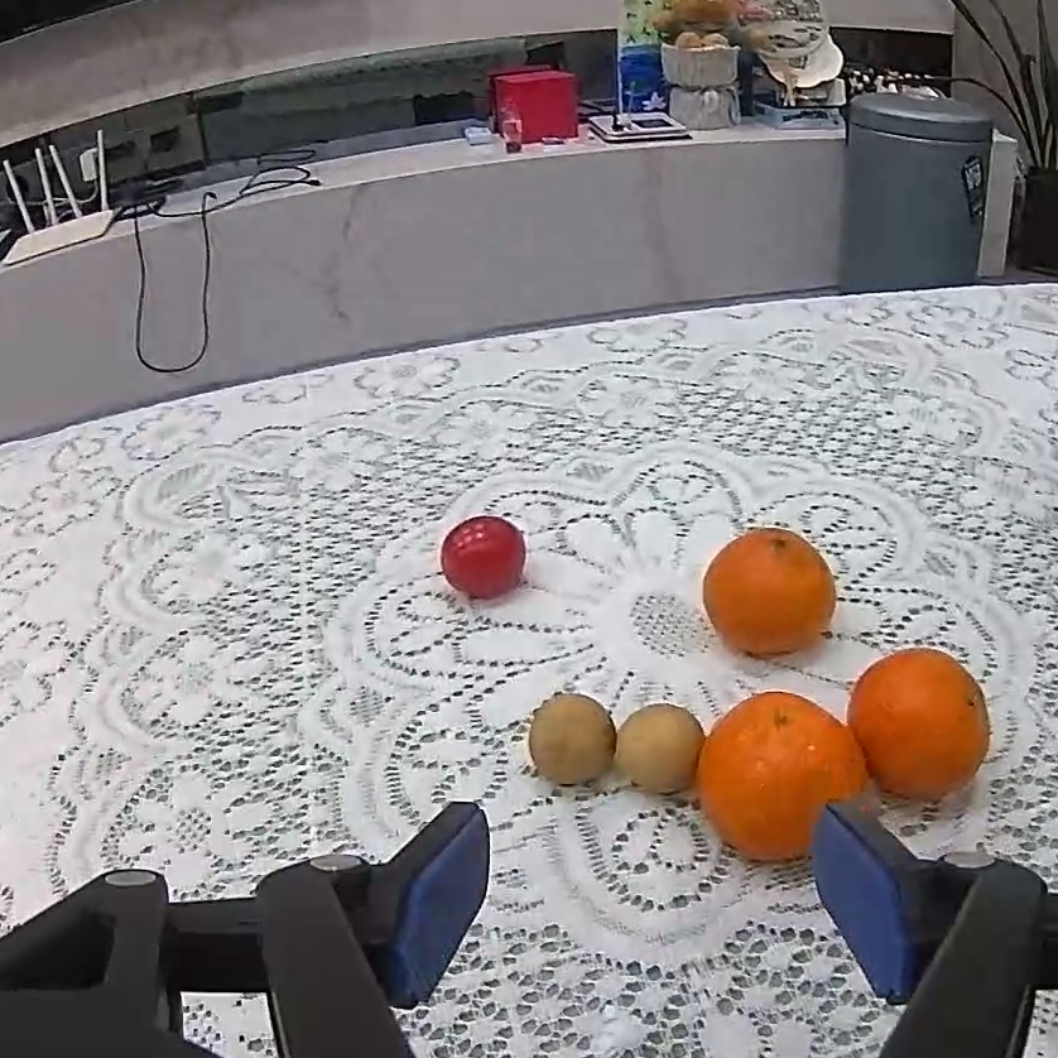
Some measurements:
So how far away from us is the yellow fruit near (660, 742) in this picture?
26.6 centimeters
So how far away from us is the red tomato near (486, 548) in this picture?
34.2 centimeters
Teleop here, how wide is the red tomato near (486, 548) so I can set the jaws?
3.1 centimeters
